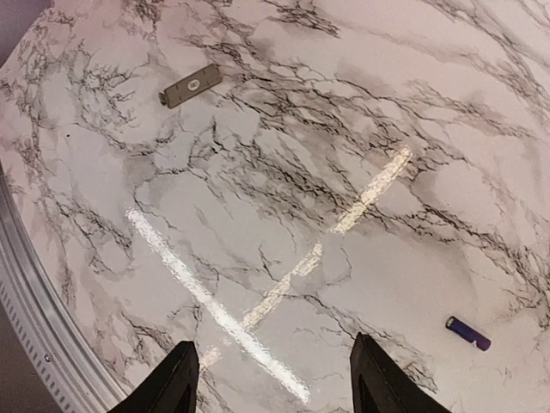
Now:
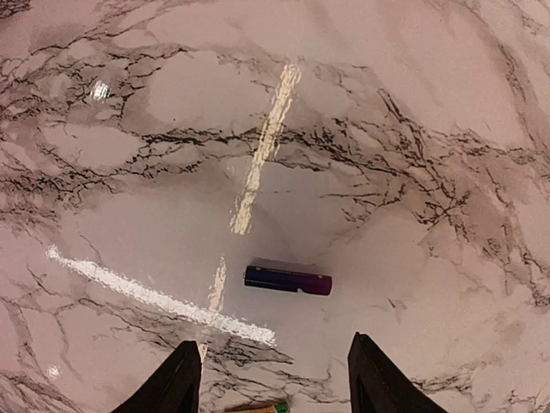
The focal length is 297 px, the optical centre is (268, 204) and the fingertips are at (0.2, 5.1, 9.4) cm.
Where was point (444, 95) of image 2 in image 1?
out of view
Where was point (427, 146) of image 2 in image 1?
out of view
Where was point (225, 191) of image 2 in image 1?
[459, 265]
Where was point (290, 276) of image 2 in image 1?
[471, 331]
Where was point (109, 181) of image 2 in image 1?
[387, 221]
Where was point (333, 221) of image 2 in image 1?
[502, 306]
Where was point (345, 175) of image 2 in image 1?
[518, 281]
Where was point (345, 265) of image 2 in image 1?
[496, 336]
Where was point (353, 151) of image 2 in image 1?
[526, 270]
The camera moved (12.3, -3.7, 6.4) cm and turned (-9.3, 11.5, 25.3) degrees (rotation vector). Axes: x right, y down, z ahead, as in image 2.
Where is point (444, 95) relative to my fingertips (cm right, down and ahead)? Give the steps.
Same point in image 1: out of view, so can't triangulate
Estimated depth ~ 13.8 cm
Right of the camera ~ 9.9 cm
Down from the camera ~ -6.1 cm
From the fingertips = (right, down, depth) - fingertips = (9.9, -6.1, 13.8) - (0.2, 5.1, 9.4) = (9.7, -11.2, 4.4) cm
Would the fingertips close on that exact spot? no
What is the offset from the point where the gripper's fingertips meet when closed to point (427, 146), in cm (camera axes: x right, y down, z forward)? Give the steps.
Same point in image 1: out of view, so can't triangulate
Estimated depth ~ 14.1 cm
Right of the camera ~ 8.5 cm
Down from the camera ~ -3.1 cm
From the fingertips = (right, down, depth) - fingertips = (8.5, -3.1, 14.1) - (0.2, 5.1, 9.4) = (8.3, -8.2, 4.7) cm
Would the fingertips close on that exact spot? no
